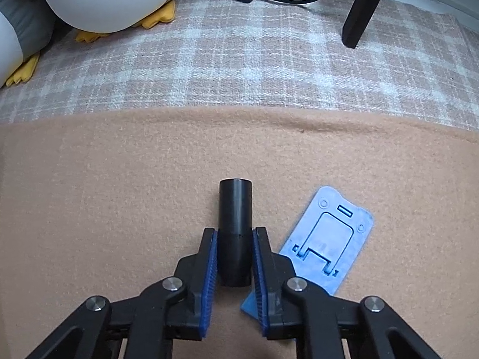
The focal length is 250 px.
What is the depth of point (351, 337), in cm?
6.3
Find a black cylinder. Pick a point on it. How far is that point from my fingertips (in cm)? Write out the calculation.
Where the fingertips would meet: at (236, 240), depth ≈ 12.9 cm
Black cylinder: at (233, 234), depth ≈ 11.6 cm
Forward = object depth − fingertip depth = 11.6 − 12.9 = -1.3 cm
Right of the fingertips ≈ -0.1 cm
Down from the fingertips ≈ -0.7 cm
Total distance = √(forward² + right² + down²) = √((-1.3)² + (-0.1)² + (-0.7)²) = 1.5 cm
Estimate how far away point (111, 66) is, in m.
0.18
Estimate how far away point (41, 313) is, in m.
0.12
